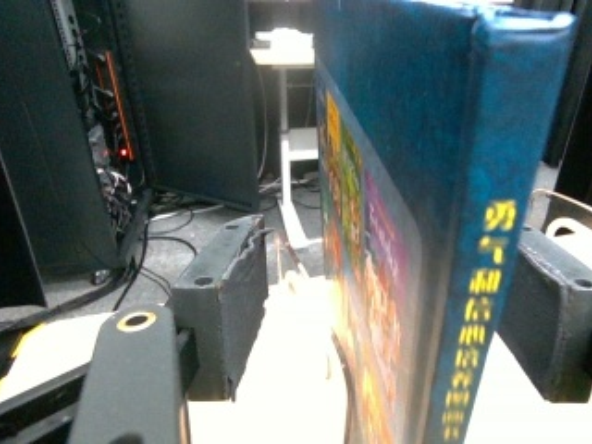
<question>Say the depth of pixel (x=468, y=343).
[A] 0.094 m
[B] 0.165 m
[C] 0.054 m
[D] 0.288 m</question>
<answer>[C]</answer>
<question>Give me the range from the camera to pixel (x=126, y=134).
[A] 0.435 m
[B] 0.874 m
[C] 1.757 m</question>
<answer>[C]</answer>
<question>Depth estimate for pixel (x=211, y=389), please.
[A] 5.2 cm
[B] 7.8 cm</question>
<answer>[B]</answer>
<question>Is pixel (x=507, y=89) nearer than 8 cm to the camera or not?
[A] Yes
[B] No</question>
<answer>[A]</answer>
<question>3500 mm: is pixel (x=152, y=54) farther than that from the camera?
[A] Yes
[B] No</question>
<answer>[B]</answer>
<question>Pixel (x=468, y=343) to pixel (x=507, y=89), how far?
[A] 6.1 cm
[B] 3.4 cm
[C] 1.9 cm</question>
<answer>[B]</answer>
